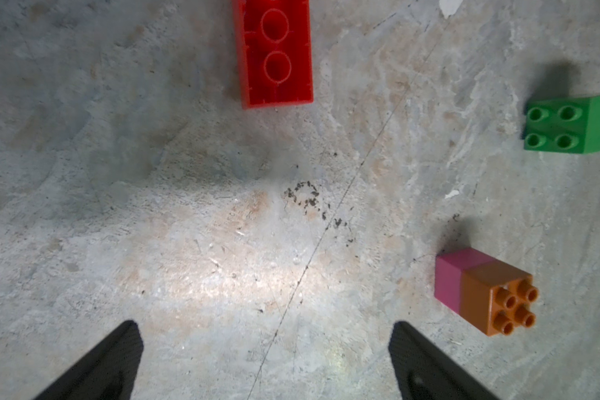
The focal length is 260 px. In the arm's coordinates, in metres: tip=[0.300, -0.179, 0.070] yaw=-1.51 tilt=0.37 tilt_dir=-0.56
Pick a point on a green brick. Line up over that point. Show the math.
Green brick: at (569, 124)
Spot straight below the gripper: (241, 252)
Error right in the picture ≈ 0.203 m
Error up in the picture ≈ 0.069 m
Picture right, in the arm's axes = (cos(yaw), sin(yaw)) = (cos(-1.51), sin(-1.51)) = (0.061, -0.998)
Picture up, in the arm's axes = (-sin(yaw), cos(yaw)) = (0.998, 0.061)
Move = error right × picture right + error up × picture up = 0.203 × (0.061, -0.998) + 0.069 × (0.998, 0.061) = (0.081, -0.198) m
Target = tip + move = (0.300, -0.179) + (0.081, -0.198) = (0.381, -0.377) m
Distance to move = √(0.081² + (-0.198)²) = 0.214 m
Already lined up (within 0.02 m)? 0.214 ≥ 0.02, so no
